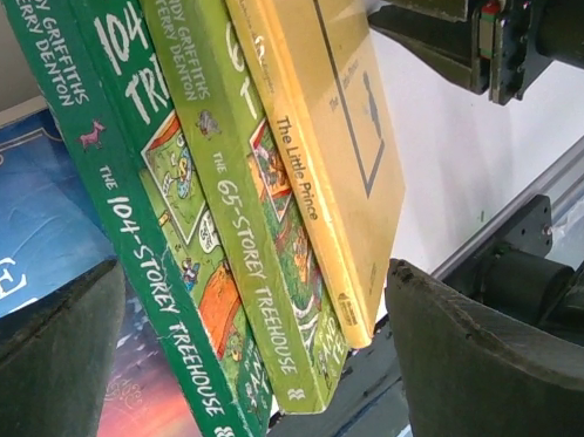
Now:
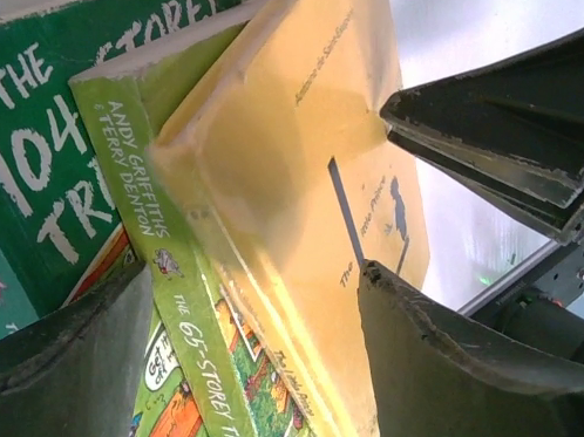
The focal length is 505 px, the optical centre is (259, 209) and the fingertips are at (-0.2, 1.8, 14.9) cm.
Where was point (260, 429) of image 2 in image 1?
[289, 286]
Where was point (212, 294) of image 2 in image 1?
[245, 146]
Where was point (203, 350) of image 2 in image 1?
[238, 207]
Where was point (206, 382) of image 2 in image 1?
[242, 241]
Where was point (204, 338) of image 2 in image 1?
[239, 192]
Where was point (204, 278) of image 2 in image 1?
[238, 129]
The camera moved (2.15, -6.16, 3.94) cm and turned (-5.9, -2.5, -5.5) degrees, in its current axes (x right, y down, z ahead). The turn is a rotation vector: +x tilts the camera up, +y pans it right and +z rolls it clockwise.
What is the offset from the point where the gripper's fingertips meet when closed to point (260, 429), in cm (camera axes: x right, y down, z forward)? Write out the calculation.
Same point in image 1: (289, 286)
Lens distortion: small
Without the rotation = (289, 286) rotated by (5.9, 2.5, 5.5) degrees = (306, 237)
Parallax in y = 237 − 429 = -192 px
Pixels from centre = 237 − 209 = 28 px
Depth = (focal length × move down − pixels from centre × move ahead) ÷ parallax = (505 × (-6.16) − 28 × 3.94) ÷ (-192) = (-3110.8 − 110.32) ÷ (-192) = -3221.12 ÷ (-192) = 16.8 cm
Right of the camera = (x − centre x) × depth ÷ focal length = (260 − 259) × 16.8 ÷ 505 = 0.0 cm
Down from the camera = (y − centre y) × depth ÷ focal length = (429 − 209) × 16.8 ÷ 505 = 7.3 cm
Offset = (right, down, depth) − fingertips = (0.0, 7.3, 16.8) − (-0.2, 1.8, 14.9) = (0.2, 5.5, 1.9) cm
Would the fingertips close on that exact spot? no
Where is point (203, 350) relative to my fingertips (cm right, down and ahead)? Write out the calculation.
Same point in image 1: (238, 207)
Lens distortion: small
Without the rotation = (238, 207) rotated by (5.9, 2.5, 5.5) degrees = (263, 154)
Parallax in y = 154 − 350 = -196 px
Pixels from centre = 154 − 209 = -55 px
Depth = (focal length × move down − pixels from centre × move ahead) ÷ parallax = (505 × (-6.16) − (-55) × 3.94) ÷ (-196) = (-3110.8 − (-216.7)) ÷ (-196) = -2894.1 ÷ (-196) = 14.8 cm
Right of the camera = (x − centre x) × depth ÷ focal length = (203 − 259) × 14.8 ÷ 505 = -1.6 cm
Down from the camera = (y − centre y) × depth ÷ focal length = (350 − 209) × 14.8 ÷ 505 = 4.1 cm
Offset = (right, down, depth) − fingertips = (-1.6, 4.1, 14.8) − (-0.2, 1.8, 14.9) = (-1.4, 2.3, -0.1) cm
Would the fingertips close on that exact spot? maybe
